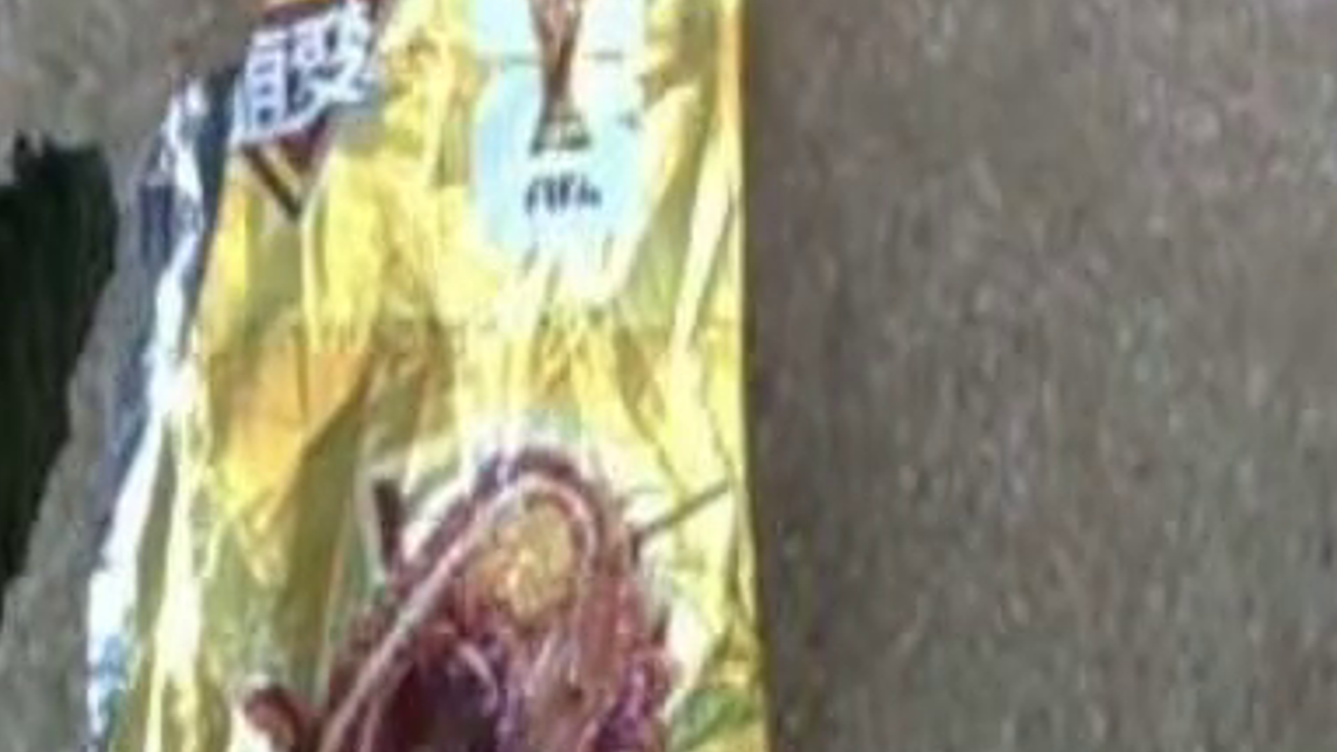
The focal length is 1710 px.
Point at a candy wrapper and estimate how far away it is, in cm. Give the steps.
Position in the image: (425, 585)
Edges: (111, 525), (747, 505)
Size in pixels = sqrt((747 - 111)**2 + (525 - 505)**2) = 636 px
Physical size ~ 6.5 cm
Depth = focal length * physical size / size in pixels = 1710 * 6.5 / 636 = 17.5 cm
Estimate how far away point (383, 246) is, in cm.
17.8
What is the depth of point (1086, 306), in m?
0.21
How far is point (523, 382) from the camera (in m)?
0.18
